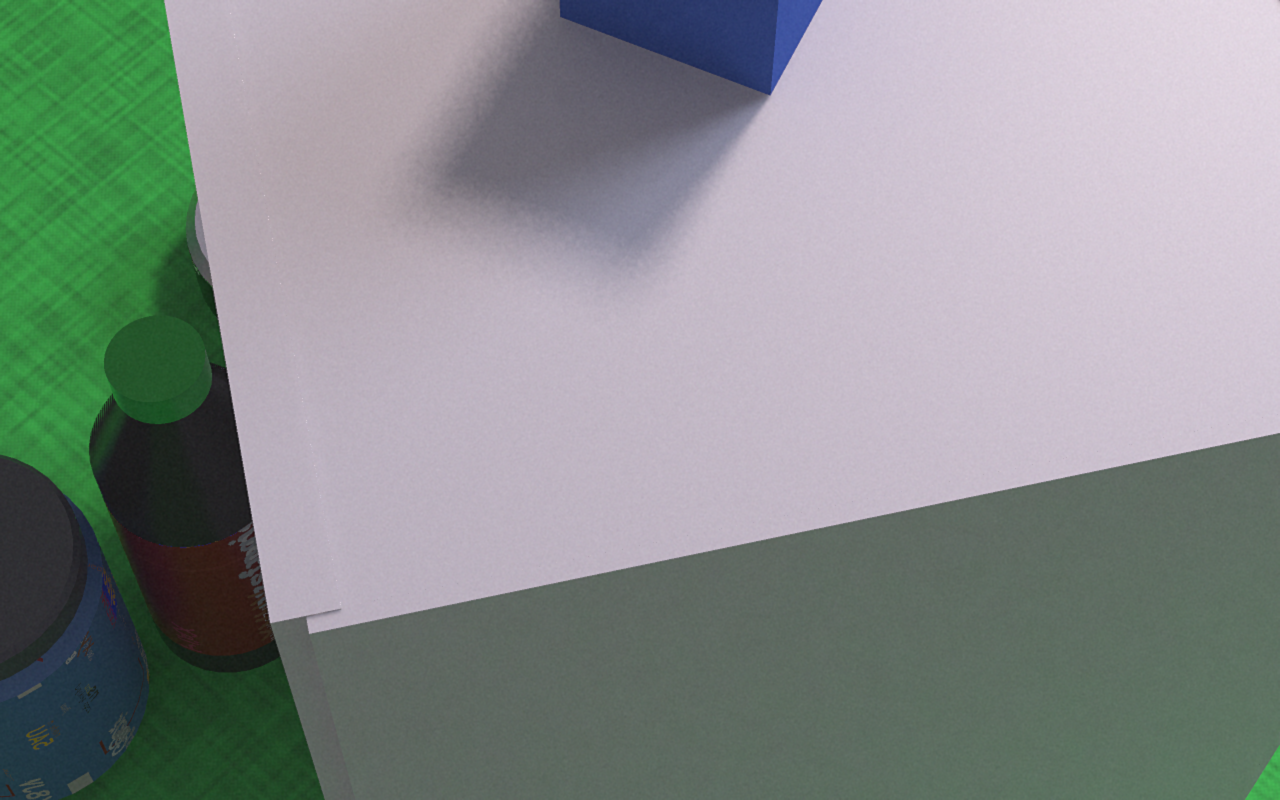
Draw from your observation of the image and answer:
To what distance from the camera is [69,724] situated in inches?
30.56

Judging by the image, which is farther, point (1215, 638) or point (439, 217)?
point (1215, 638)

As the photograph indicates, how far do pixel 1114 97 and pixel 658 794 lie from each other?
189 millimetres

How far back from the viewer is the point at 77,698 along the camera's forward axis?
2.522 ft

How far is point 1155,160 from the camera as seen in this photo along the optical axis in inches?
19.57

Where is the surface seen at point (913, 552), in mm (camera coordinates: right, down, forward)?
(54, 30, 474)

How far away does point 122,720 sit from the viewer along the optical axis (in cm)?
80.9

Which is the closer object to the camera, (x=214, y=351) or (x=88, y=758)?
(x=88, y=758)

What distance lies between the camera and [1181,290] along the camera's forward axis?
481mm

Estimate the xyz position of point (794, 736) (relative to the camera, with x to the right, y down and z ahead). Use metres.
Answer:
(0.035, 0.076, 0.547)

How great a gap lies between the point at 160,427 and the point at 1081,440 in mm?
345

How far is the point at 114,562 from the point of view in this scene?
34.05 inches

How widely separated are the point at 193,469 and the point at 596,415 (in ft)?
0.973

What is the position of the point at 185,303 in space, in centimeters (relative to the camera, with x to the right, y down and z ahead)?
(-17.3, -3.7, 91.9)

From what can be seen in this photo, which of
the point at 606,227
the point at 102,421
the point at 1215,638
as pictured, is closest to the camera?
the point at 606,227

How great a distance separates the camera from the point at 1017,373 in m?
0.472

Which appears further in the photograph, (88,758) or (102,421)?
(88,758)

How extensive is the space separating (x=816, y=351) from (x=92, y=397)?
1.599ft

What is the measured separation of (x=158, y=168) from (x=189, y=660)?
0.215 m

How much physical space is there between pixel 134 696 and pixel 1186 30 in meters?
0.452

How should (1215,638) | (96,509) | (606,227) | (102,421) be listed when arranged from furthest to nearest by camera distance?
(96,509) → (102,421) → (1215,638) → (606,227)

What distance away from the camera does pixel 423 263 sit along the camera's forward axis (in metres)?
0.484

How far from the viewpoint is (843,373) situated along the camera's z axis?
0.471 metres
